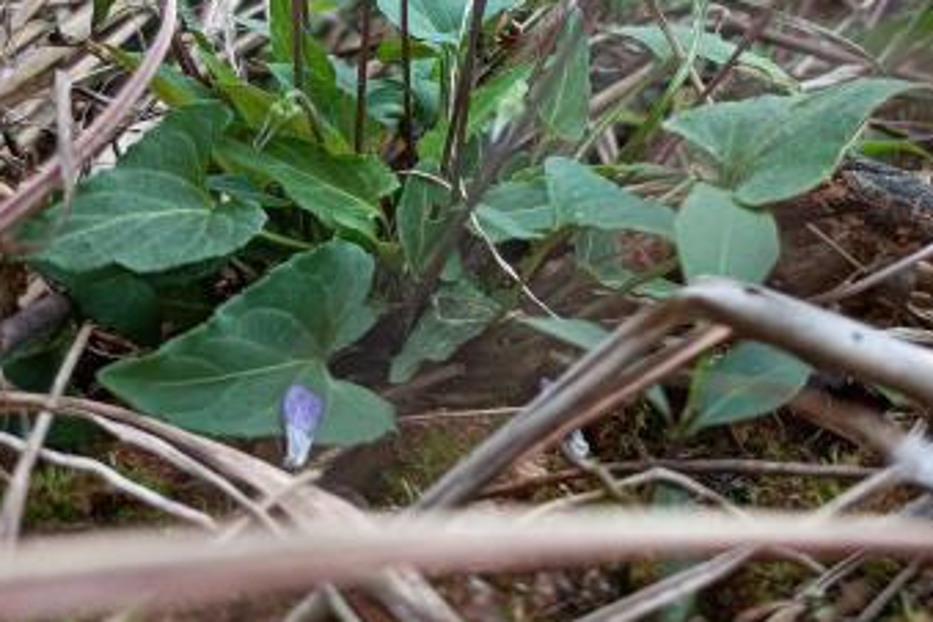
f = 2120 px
**Report the depth value at the broad green leaf @ x=265, y=356.**
0.231m

